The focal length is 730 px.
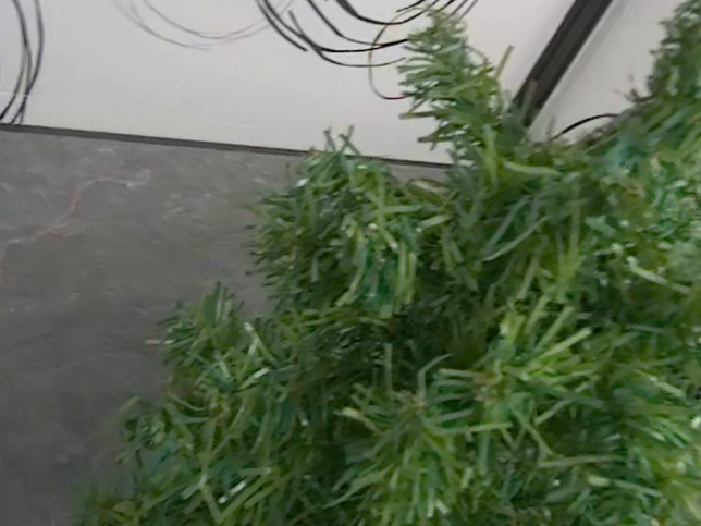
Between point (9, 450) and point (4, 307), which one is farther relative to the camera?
point (4, 307)

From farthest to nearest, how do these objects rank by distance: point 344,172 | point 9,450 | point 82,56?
point 82,56 > point 9,450 > point 344,172

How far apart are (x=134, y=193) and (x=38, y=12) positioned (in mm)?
163

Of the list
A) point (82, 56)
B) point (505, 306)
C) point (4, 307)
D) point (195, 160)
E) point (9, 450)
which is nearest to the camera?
point (505, 306)

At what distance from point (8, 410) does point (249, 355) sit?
0.292 meters

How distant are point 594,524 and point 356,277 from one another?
0.303 feet

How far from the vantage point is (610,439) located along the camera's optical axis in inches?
7.39

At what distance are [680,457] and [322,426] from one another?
10.7 cm

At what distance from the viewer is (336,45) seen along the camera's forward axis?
801mm

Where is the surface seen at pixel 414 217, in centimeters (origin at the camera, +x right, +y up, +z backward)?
(2.0, 1.3, -22.3)

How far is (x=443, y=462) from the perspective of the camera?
188 mm

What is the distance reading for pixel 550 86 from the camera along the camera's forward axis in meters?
0.973

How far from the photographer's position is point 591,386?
0.681 ft

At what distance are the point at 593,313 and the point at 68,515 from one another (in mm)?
342

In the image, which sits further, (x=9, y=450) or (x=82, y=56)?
(x=82, y=56)

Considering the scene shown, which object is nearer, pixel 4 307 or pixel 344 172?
pixel 344 172

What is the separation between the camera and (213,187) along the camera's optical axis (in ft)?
2.318

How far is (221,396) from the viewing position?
0.750ft

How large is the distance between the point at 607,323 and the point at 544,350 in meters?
0.031

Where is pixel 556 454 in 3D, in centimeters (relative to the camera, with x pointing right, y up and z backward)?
(5.4, -4.7, -19.0)

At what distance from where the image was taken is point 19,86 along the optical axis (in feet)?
2.189

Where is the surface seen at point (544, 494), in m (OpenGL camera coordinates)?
(0.051, -0.057, -0.191)

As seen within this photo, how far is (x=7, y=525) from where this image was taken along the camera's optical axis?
41.4cm
